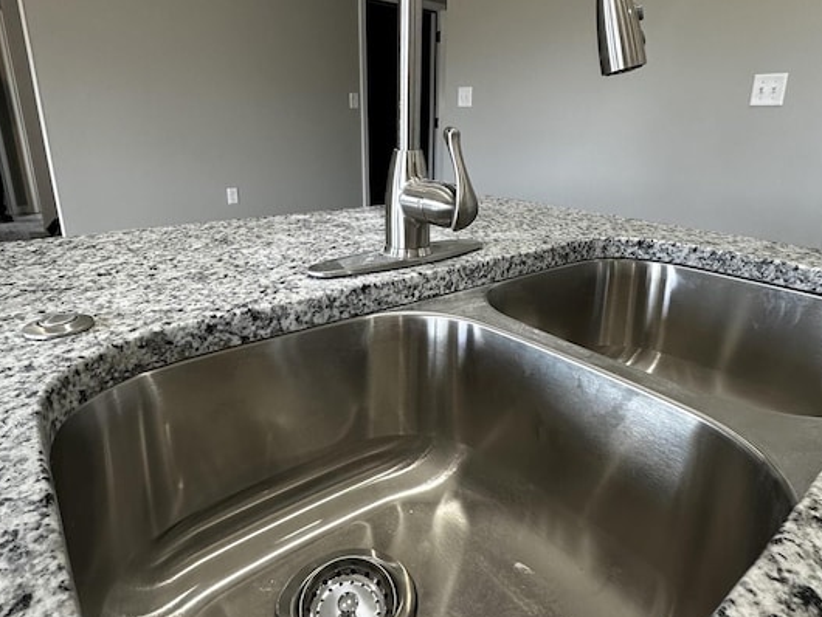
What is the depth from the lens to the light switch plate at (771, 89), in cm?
179.2
